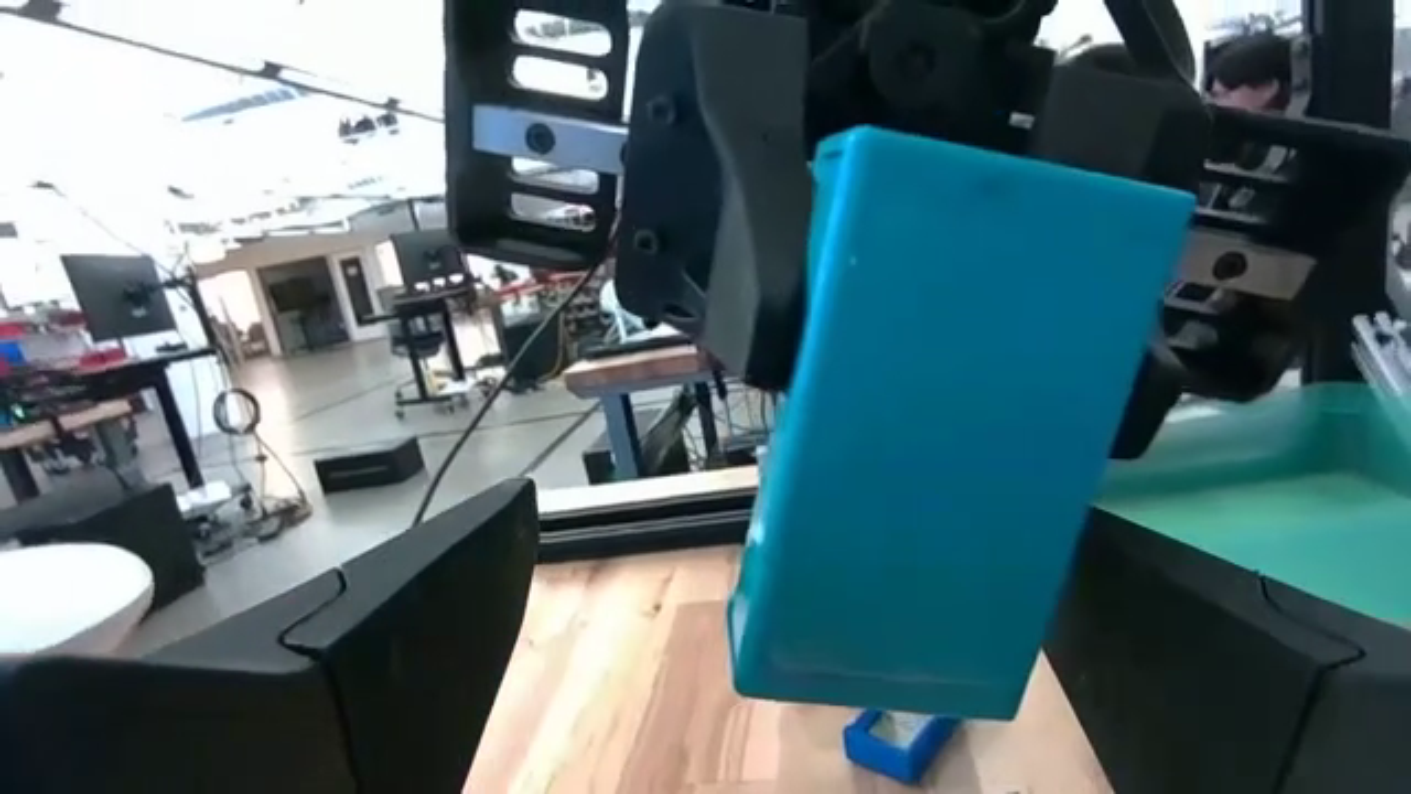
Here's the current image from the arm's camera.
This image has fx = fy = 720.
7 centimeters of clearance, enough for the blue block at column 993, row 256? Return a boolean. -> true
Estimate depth: the blue block at column 993, row 256. A rough figure will do. Use a full sentence. -> The blue block at column 993, row 256 lies at roughly 7 centimeters from the camera.
I need the length of the blue block at column 993, row 256. A rough figure will do. Use a full sentence. -> Lengthwise, the blue block at column 993, row 256 comes in at around 6 centimeters.
